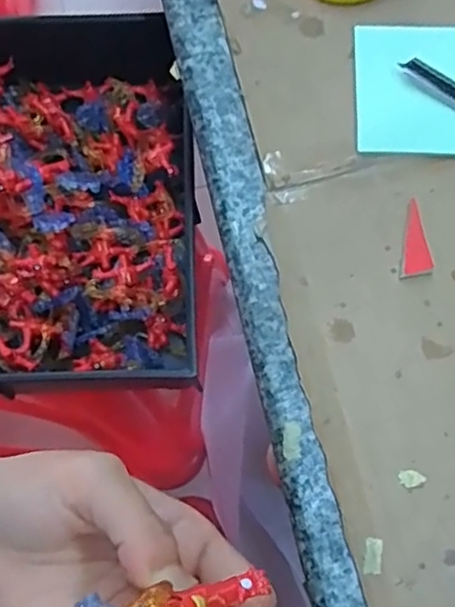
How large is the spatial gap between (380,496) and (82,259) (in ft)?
1.17

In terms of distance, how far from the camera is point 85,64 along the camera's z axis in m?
0.62

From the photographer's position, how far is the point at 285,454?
0.29 m

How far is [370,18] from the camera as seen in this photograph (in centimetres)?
35.7

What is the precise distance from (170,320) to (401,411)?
0.30 metres

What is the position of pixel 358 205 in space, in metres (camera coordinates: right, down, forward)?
(0.067, -0.049, 0.325)

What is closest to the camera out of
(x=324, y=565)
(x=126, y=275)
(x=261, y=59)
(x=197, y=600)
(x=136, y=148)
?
(x=197, y=600)

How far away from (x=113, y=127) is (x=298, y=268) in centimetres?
36.1

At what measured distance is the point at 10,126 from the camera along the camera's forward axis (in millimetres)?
600

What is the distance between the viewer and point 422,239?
31.5cm

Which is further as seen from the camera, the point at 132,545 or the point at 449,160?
the point at 449,160

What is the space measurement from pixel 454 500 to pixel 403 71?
0.709 feet

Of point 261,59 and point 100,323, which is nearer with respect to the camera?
point 261,59

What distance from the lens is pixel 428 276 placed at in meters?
0.31

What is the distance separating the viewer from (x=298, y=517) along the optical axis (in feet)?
0.94

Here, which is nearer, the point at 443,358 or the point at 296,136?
the point at 443,358

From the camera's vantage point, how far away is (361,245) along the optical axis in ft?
1.04

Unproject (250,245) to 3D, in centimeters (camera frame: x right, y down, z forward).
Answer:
(1.2, -2.9, 32.9)

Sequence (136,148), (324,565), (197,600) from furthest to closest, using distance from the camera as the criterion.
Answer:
(136,148) → (324,565) → (197,600)

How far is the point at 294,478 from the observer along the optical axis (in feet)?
0.96

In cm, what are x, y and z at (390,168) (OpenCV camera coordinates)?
(8.3, -6.9, 32.8)

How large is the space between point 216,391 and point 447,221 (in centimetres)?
65.3

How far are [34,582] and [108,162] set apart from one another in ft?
1.36
